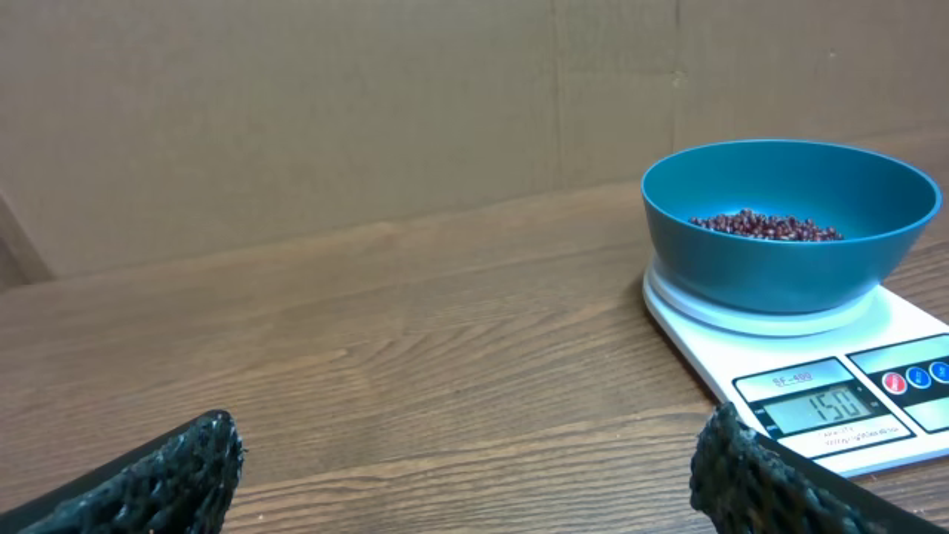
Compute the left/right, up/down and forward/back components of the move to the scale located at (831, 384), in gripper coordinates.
Right 7.9 inches, then down 4.2 inches, then forward 5.6 inches.
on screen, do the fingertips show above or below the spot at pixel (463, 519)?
Above.
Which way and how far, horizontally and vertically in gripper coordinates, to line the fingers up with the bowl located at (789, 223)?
Right 9.3 inches, then down 2.2 inches.
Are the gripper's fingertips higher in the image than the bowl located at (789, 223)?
No.
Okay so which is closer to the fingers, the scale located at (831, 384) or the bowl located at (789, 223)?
The scale.
